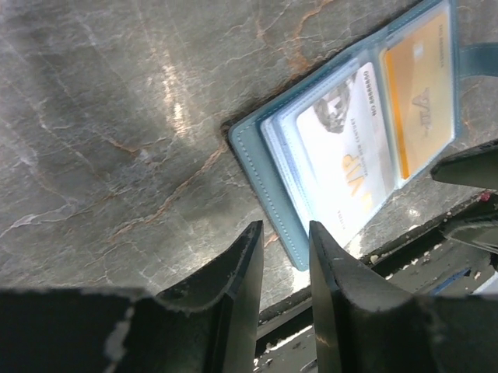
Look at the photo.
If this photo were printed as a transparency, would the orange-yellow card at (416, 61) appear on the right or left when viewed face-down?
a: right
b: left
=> b
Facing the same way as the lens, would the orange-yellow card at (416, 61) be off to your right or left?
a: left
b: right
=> b
